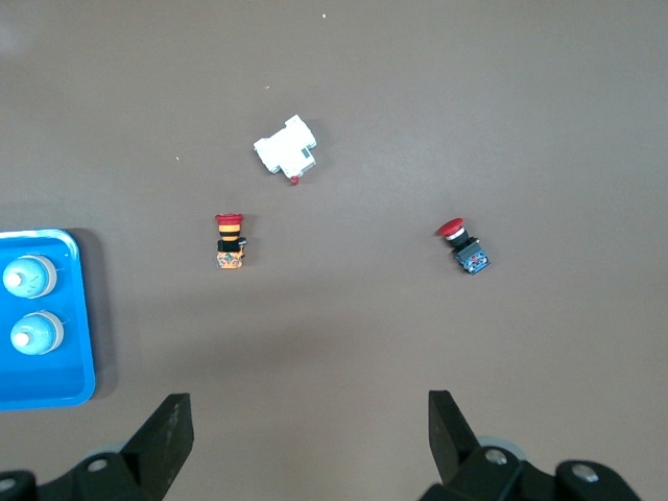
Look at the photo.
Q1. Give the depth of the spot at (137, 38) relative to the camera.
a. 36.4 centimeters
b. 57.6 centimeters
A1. b

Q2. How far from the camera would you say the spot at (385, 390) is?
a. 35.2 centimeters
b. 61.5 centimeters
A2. b

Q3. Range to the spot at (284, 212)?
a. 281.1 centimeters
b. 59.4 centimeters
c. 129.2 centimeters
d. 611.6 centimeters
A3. b

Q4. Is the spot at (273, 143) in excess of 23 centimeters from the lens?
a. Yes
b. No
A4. a

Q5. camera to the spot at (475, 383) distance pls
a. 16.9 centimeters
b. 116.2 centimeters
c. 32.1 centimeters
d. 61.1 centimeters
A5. d

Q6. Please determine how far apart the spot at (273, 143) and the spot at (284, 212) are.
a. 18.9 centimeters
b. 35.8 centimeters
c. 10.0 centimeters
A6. c

